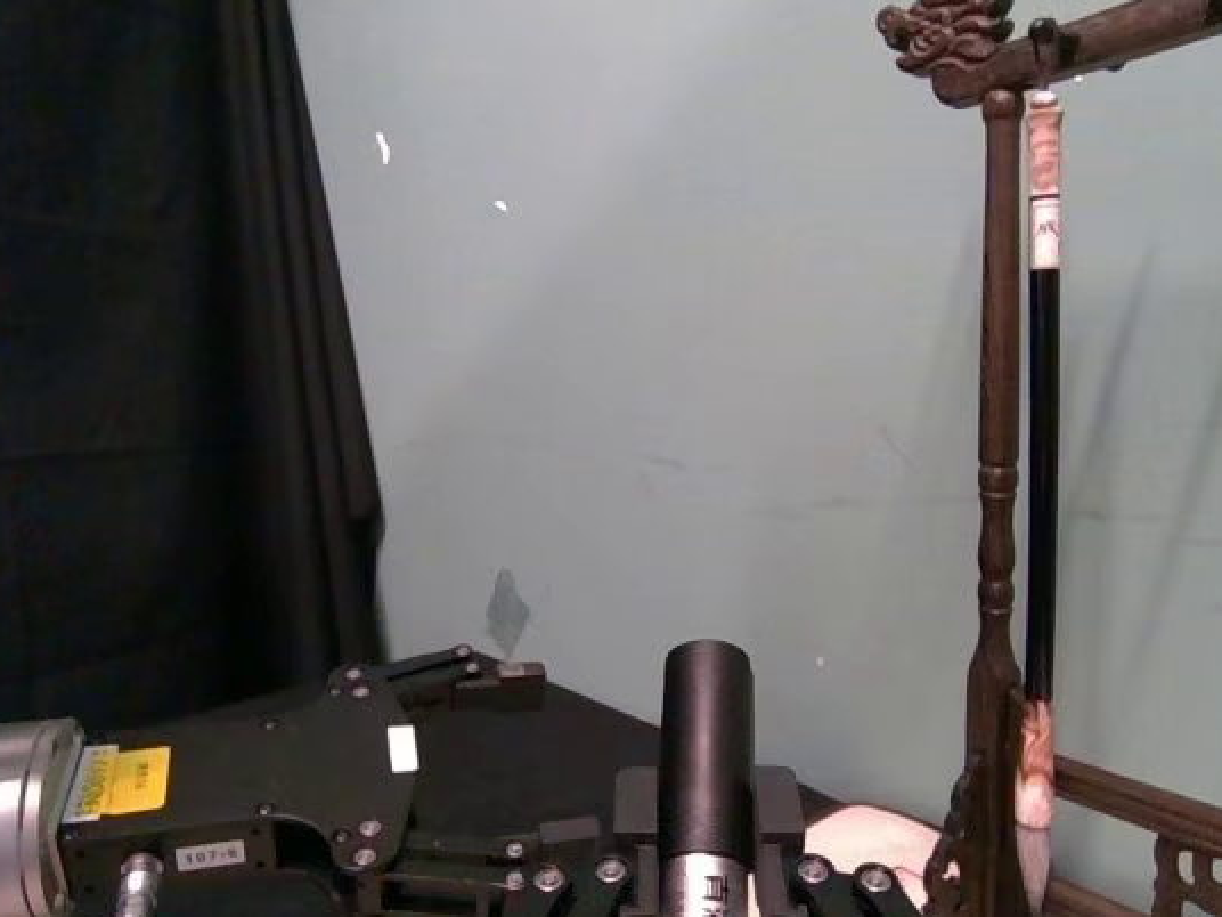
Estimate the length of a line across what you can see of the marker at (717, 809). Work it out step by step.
Physical span ≈ 1.6 cm
Edges: (657, 809), (753, 810)
Apparent span = sqrt((753 - 657)^2 + (810 - 809)^2) = 96 px
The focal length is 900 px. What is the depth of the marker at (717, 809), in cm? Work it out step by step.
Depth = focal length * physical span / apparent span = 900 * 1.6 / 96 = 15.0 cm
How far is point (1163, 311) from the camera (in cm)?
35.0
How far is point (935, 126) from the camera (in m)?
0.413
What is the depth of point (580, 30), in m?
0.574
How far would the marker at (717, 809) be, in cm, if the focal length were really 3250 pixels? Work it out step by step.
Depth = focal length * physical span / apparent span = 3250 * 1.6 / 96 = 54.2 cm
